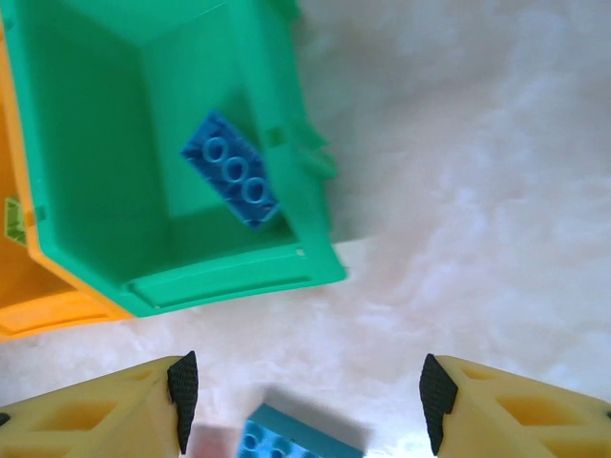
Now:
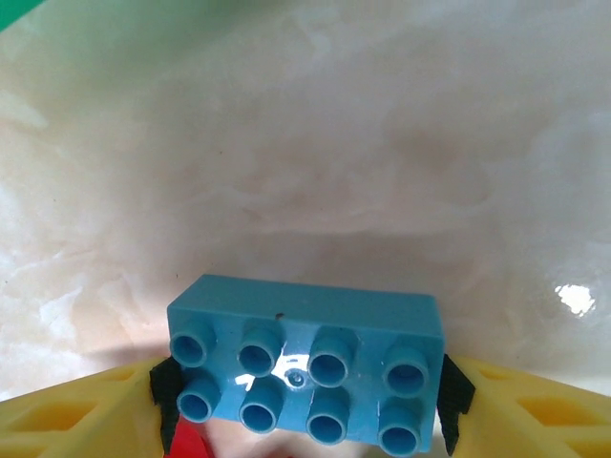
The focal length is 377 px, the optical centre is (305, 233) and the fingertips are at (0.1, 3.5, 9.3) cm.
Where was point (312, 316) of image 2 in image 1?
[306, 445]
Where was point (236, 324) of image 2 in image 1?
[272, 437]
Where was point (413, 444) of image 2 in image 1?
out of view
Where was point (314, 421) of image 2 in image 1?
out of view
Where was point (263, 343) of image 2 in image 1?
[282, 450]
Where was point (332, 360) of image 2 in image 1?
out of view
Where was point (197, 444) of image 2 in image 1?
out of view
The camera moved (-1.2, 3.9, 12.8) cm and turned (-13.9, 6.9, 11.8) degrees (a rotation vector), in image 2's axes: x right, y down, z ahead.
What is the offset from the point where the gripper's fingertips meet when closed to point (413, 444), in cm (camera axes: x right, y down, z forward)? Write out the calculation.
In image 1: out of view, so can't triangulate
Estimated depth ≈ 8.2 cm
Right of the camera = (x − centre x) × depth ÷ focal length = (413 − 305) × 8.2 ÷ 377 = 2.3 cm
Down from the camera = (y − centre y) × depth ÷ focal length = (444 − 233) × 8.2 ÷ 377 = 4.6 cm
Offset = (right, down, depth) − fingertips = (2.3, 4.6, 8.2) − (0.1, 3.5, 9.3) = (2.2, 1.1, -1.1) cm
Would closing now pinch that exact spot? maybe
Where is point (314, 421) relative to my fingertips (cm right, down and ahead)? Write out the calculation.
In image 1: out of view, so can't triangulate
Estimated depth ≈ 8.5 cm
Right of the camera = (x − centre x) × depth ÷ focal length = (314 − 305) × 8.5 ÷ 377 = 0.2 cm
Down from the camera = (y − centre y) × depth ÷ focal length = (421 − 233) × 8.5 ÷ 377 = 4.2 cm
Offset = (right, down, depth) − fingertips = (0.2, 4.2, 8.5) − (0.1, 3.5, 9.3) = (0.1, 0.7, -0.8) cm
Would closing now pinch that exact spot? yes
